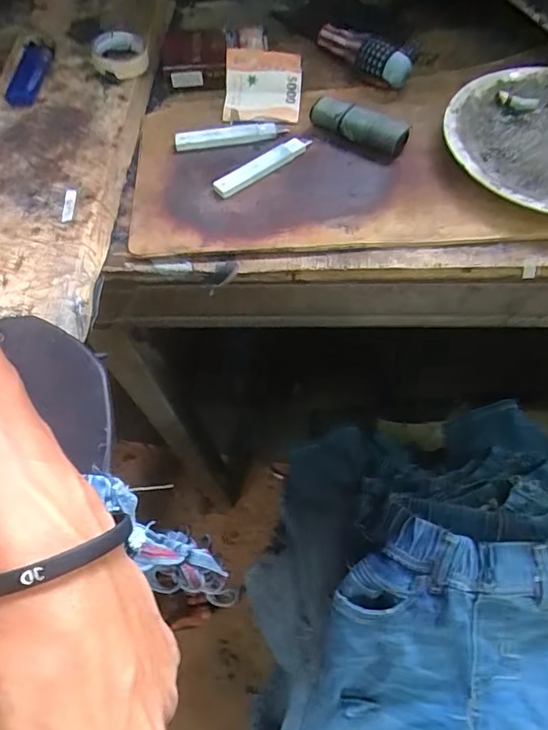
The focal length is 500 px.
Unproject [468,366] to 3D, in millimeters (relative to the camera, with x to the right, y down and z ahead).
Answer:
(411, 4, 1050)

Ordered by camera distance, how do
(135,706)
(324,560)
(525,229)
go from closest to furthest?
(135,706)
(525,229)
(324,560)

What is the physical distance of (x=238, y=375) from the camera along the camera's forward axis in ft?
3.668

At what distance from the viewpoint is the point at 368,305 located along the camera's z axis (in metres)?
0.410

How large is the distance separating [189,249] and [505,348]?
869mm

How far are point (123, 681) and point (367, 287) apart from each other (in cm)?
29.8

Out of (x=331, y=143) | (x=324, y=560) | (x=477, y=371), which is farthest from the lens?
(x=477, y=371)

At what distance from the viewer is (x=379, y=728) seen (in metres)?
0.490

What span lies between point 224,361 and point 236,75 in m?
0.705

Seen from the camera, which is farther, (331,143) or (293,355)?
(293,355)

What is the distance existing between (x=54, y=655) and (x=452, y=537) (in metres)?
0.362

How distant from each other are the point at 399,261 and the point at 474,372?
0.782 m

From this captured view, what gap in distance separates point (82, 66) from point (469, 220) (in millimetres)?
357

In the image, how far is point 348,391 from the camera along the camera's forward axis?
111.4 centimetres

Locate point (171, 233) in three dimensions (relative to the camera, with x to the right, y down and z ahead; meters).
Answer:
(-0.077, -0.099, 0.373)

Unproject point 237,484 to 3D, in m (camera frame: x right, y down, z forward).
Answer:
(-0.080, 0.263, 1.091)

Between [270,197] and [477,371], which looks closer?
[270,197]

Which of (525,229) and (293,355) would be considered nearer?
(525,229)

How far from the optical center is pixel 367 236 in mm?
364

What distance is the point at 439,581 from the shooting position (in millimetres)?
449

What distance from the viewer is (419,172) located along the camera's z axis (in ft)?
1.309

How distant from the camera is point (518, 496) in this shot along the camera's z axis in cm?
50.8

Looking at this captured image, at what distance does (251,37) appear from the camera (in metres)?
0.454
